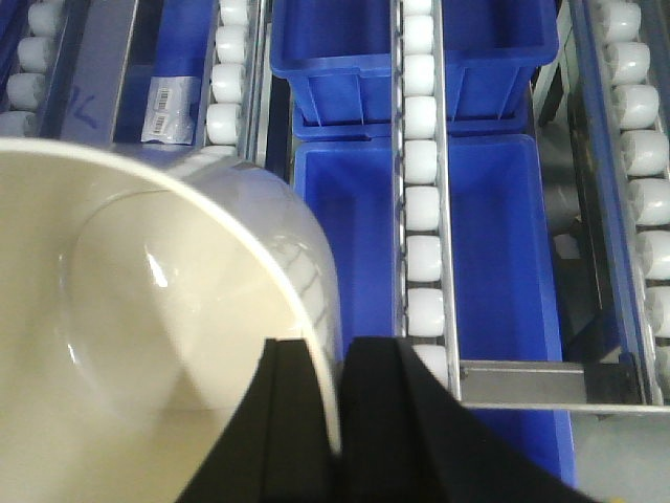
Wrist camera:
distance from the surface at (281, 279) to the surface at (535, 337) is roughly 25 in
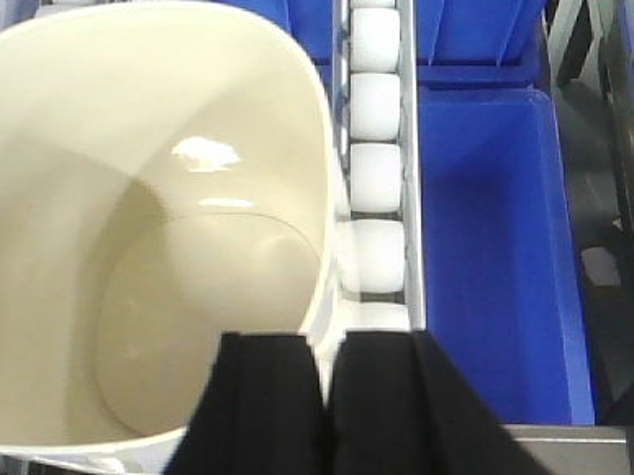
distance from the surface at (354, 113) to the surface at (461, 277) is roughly 22 in
